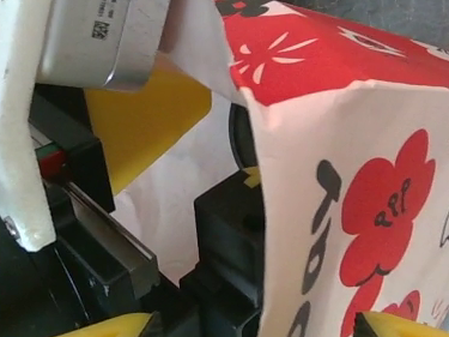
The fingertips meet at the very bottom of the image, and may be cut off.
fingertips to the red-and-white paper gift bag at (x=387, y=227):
47 millimetres
